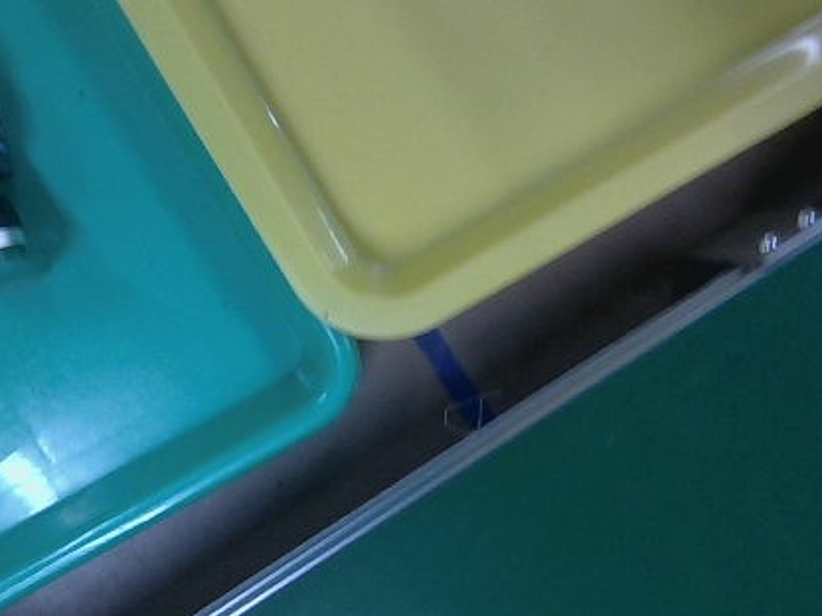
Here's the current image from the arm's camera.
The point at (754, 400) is 0.068m above the table.
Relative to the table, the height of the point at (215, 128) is 0.030m.
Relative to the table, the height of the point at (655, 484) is 0.067m.
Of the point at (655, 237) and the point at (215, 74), the point at (215, 74) is higher.
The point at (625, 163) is 0.023m above the table.
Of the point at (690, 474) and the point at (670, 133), the point at (690, 474) is higher.
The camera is 0.350m above the table.
